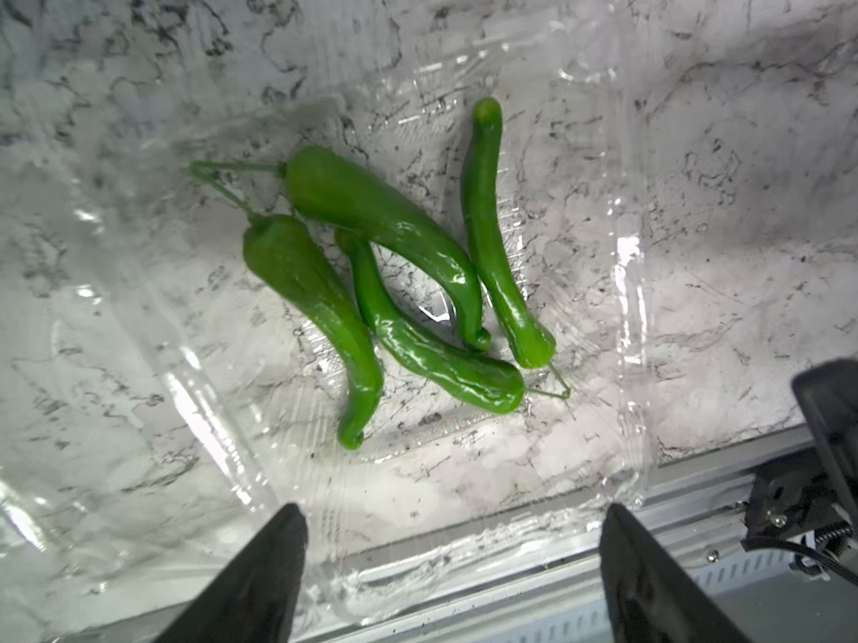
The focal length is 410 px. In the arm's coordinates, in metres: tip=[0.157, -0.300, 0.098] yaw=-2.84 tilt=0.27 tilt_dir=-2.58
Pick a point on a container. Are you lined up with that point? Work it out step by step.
Container: pixel (630, 250)
Spot straight below the gripper: (396, 364)
Gap right in the image ≈ 0.110 m
Gap up in the image ≈ 0.028 m
Image right, in the arm's axes = (cos(yaw), sin(yaw)) = (cos(-2.84), sin(-2.84)) = (-0.955, -0.297)
Image up, in the arm's axes = (-sin(yaw), cos(yaw)) = (0.297, -0.955)
Move = gap right * image right + gap up * image up = 0.110 * (-0.955, -0.297) + 0.028 * (0.297, -0.955) = (-0.097, -0.059) m
Goal = tip + move = (0.157, -0.300) + (-0.097, -0.059) = (0.060, -0.359) m
Distance to move = sqrt((-0.097)^2 + (-0.059)^2) = 0.114 m
Lined up (within 0.02 m)? 0.114 >= 0.02, so no
